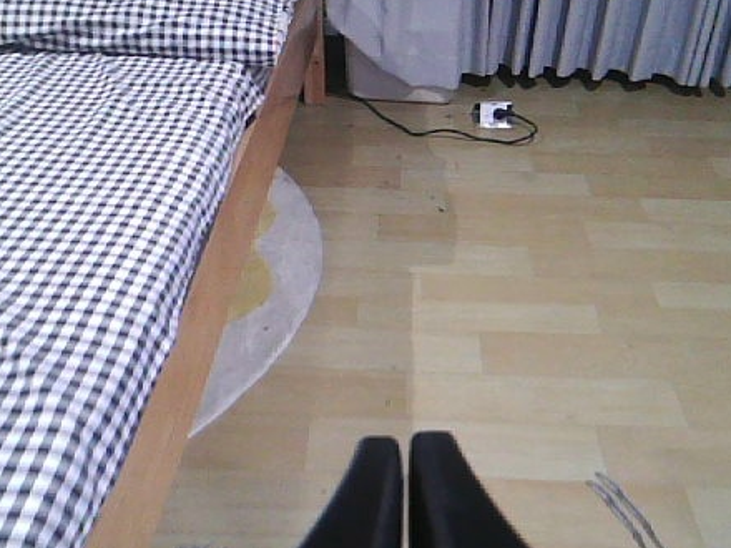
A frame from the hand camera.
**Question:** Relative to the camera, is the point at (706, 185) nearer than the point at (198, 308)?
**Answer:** no

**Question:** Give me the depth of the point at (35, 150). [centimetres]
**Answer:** about 113.9 centimeters

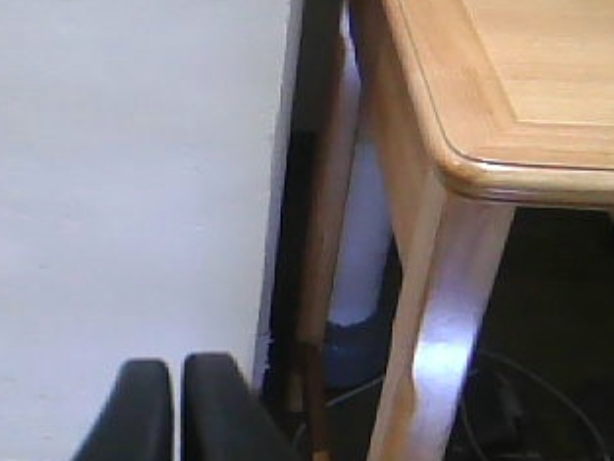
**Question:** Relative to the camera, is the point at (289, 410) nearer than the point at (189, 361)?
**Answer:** no

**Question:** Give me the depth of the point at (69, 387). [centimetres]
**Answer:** about 100.4 centimeters

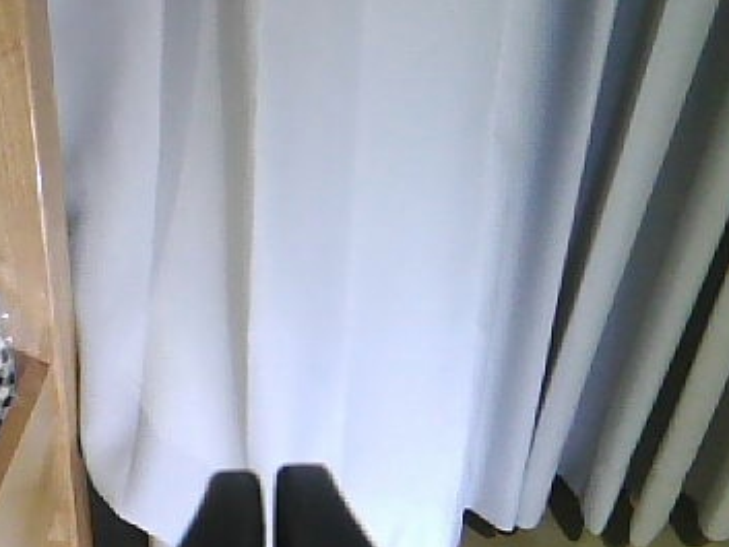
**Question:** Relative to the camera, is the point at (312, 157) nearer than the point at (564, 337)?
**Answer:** yes

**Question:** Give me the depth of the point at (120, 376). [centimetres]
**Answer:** about 100.1 centimeters

